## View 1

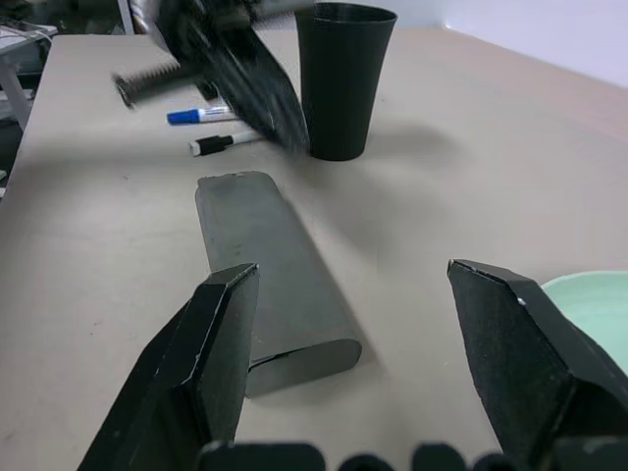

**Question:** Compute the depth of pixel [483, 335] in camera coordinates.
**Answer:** 8.3 cm

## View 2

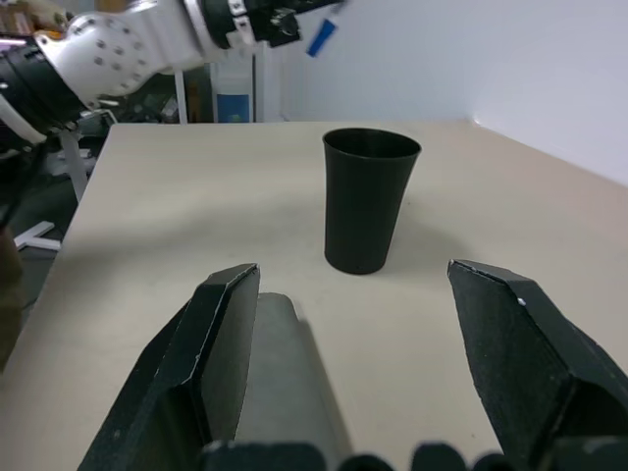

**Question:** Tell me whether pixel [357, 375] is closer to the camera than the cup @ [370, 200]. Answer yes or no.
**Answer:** yes

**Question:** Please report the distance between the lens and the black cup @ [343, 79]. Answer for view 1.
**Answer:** 28.4 cm

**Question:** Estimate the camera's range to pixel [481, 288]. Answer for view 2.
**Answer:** 8.5 cm

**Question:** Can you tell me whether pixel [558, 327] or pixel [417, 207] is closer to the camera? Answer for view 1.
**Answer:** pixel [558, 327]

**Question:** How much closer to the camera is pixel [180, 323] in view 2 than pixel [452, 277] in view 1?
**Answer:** 3.3 cm

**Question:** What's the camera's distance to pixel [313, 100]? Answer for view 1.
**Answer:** 30.4 cm

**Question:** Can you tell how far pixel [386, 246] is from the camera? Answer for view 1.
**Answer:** 25.3 cm

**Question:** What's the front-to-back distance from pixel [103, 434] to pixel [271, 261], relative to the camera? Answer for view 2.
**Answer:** 29.8 cm

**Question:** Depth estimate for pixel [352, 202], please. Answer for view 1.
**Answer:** 29.1 cm

